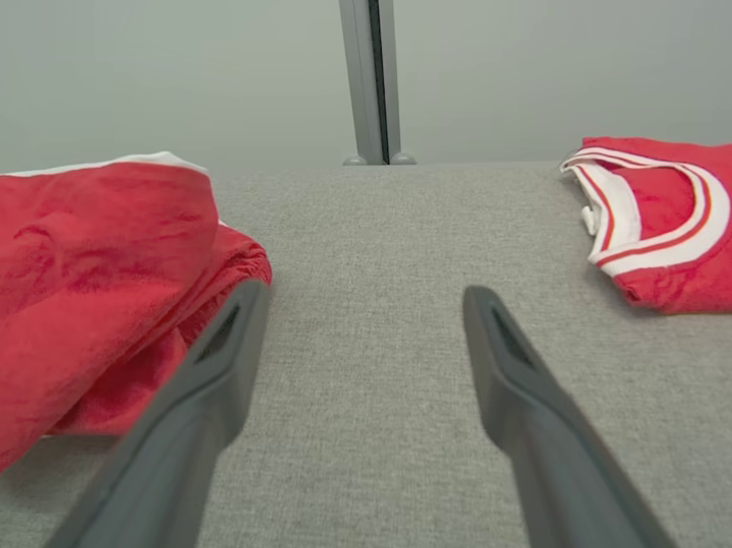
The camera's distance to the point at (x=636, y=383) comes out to 21.1cm.
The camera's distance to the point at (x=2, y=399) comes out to 16.8cm.
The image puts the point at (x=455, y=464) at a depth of 19.0cm.
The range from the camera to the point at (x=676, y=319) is 23.8cm.
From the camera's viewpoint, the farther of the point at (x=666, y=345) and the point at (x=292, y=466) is the point at (x=666, y=345).
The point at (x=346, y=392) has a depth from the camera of 22.0cm.
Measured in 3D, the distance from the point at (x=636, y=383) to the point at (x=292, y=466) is 14.8cm.
